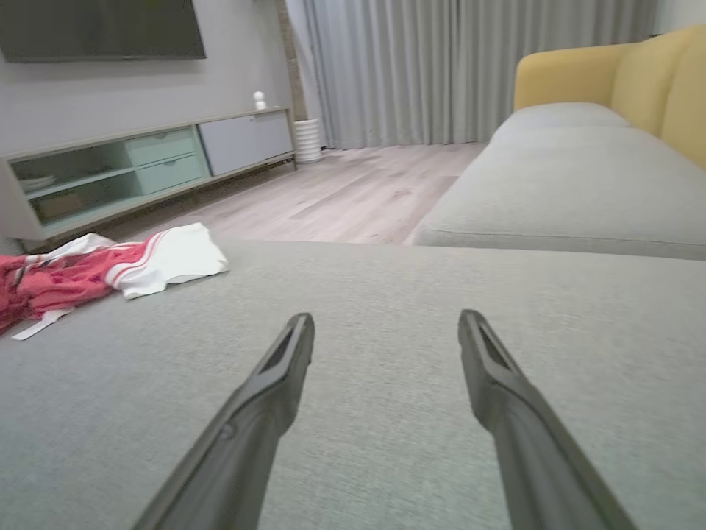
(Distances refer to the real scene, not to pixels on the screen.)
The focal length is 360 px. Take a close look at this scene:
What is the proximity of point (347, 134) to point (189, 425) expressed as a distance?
4074mm

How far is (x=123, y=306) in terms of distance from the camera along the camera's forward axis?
410 mm

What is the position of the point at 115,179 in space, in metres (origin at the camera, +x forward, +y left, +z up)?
(2.118, 1.309, 0.469)

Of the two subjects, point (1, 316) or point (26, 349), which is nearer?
point (26, 349)

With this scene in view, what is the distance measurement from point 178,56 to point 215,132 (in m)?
0.546

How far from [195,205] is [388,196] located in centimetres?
130.8

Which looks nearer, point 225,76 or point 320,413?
point 320,413

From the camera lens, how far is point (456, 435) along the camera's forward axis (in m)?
0.191

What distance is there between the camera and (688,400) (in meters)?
0.183

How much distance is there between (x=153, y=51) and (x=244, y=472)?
2860 millimetres

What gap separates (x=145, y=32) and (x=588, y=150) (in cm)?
251.9

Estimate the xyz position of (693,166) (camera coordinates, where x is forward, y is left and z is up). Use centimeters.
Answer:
(71.1, -72.1, 21.2)

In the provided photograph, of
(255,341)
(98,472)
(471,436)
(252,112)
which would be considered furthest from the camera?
(252,112)

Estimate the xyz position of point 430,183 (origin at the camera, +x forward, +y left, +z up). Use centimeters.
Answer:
(227.5, -48.7, 50.5)

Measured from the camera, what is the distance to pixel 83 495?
0.209 m

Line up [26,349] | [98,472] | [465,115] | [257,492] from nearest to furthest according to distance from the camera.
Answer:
[257,492] → [98,472] → [26,349] → [465,115]

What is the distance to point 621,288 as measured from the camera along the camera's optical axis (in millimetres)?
294

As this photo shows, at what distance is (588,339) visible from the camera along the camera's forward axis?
23.9cm

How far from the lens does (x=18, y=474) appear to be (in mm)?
233

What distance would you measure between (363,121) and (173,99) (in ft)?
6.248

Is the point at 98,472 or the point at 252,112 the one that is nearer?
the point at 98,472

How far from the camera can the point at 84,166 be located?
81.33 inches

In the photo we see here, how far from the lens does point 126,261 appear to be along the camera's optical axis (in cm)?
47.1
